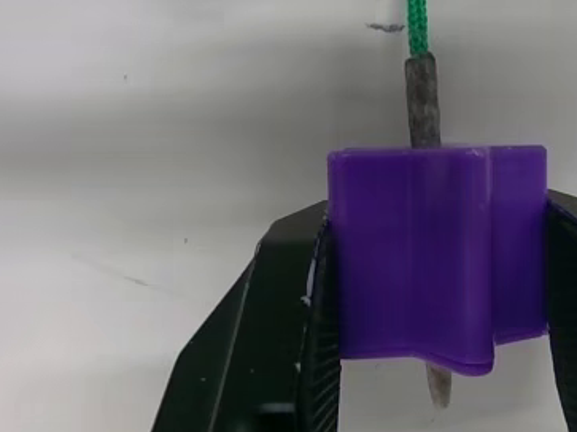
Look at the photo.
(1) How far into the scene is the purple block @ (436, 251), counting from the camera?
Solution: I'd say 81 millimetres.
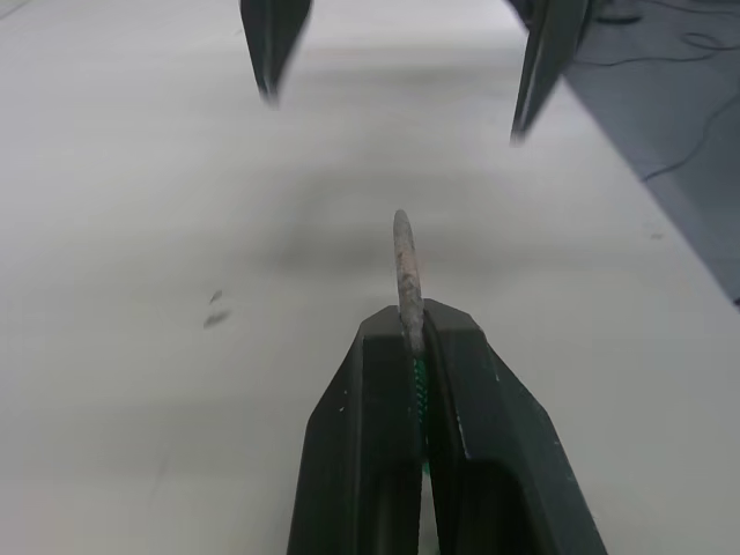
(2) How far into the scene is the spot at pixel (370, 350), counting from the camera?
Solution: I'd say 72 millimetres.
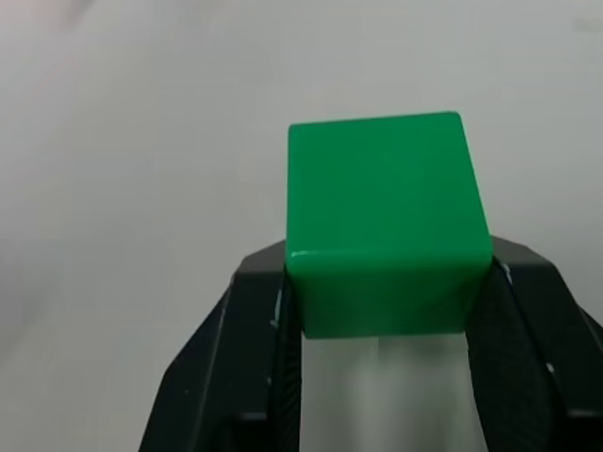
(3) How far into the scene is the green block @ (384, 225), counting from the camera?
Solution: I'd say 79 millimetres.
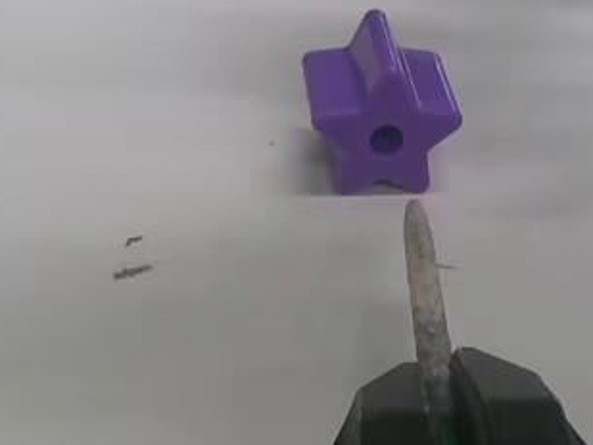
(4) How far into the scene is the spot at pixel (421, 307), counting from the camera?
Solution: I'd say 109 millimetres.
